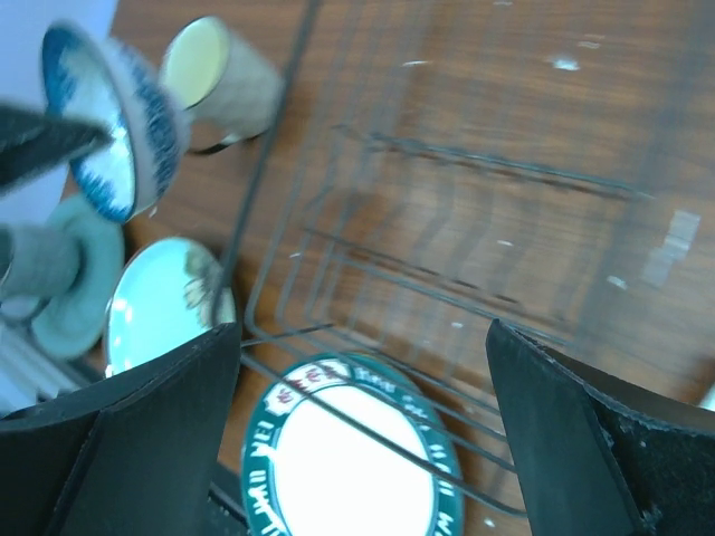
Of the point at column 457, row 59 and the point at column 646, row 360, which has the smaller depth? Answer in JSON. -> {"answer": "point at column 646, row 360"}
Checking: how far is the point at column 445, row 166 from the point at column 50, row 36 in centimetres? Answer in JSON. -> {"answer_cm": 28}
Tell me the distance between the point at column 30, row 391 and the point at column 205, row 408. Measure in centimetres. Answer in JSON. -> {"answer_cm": 69}
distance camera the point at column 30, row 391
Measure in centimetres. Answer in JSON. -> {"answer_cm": 63}
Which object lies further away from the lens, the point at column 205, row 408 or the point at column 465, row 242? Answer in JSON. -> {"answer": "point at column 465, row 242"}
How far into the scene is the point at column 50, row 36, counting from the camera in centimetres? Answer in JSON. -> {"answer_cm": 27}
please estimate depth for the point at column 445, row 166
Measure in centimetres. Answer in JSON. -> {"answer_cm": 37}
